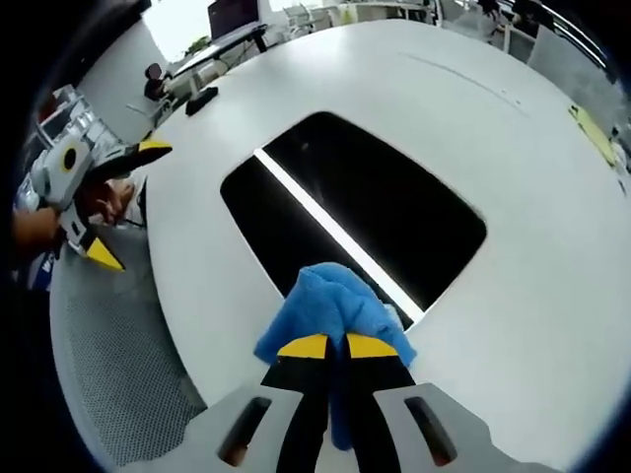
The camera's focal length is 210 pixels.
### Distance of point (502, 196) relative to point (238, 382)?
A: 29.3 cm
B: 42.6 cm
A

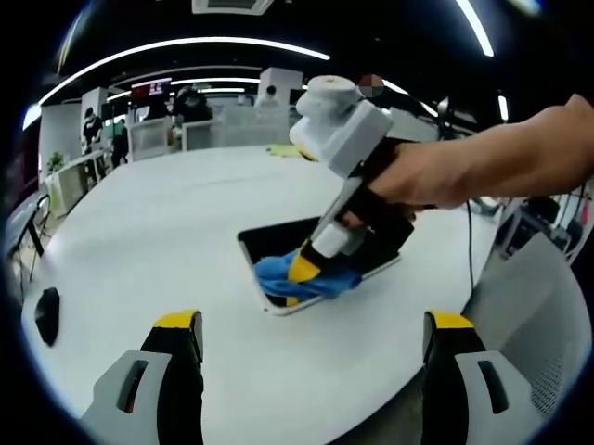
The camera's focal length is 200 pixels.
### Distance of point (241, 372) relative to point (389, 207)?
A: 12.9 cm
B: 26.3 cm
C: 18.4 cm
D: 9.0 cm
C

